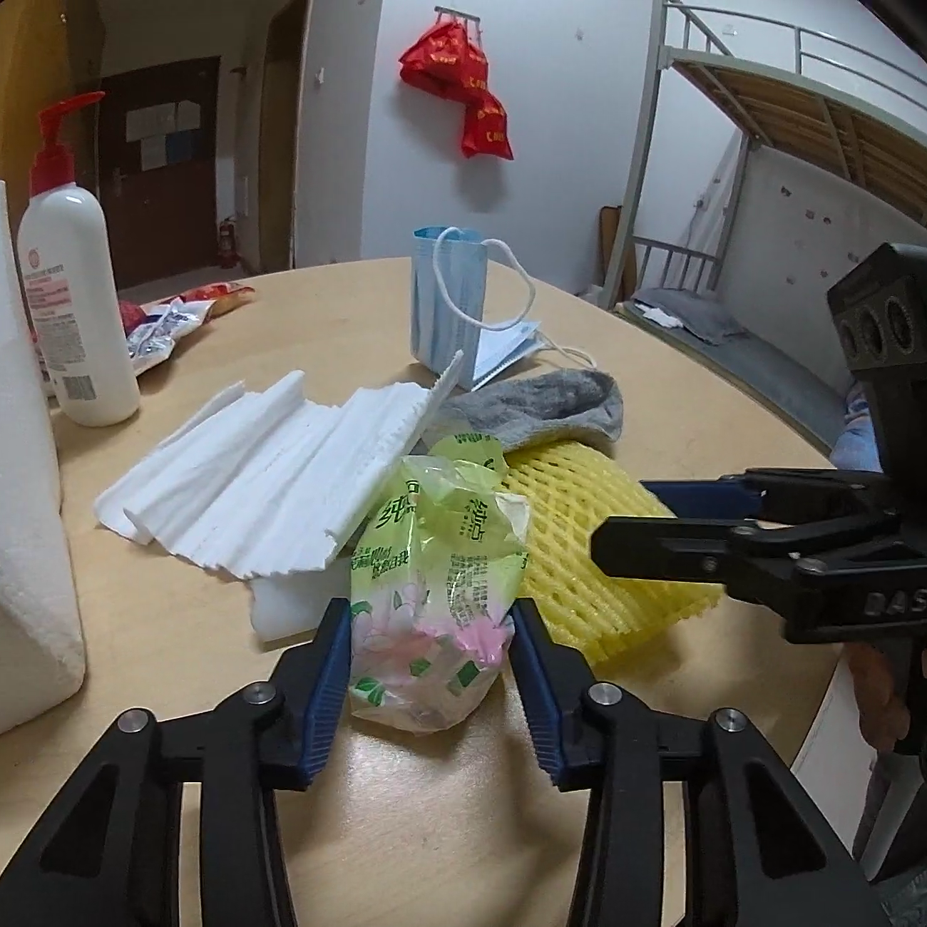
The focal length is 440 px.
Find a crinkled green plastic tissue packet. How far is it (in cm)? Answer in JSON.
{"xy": [433, 600], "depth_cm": 10.2}
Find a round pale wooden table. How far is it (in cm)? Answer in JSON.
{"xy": [427, 785], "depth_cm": 10.4}
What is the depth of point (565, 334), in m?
0.357
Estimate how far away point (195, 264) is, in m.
3.094
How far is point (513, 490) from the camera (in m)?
0.153
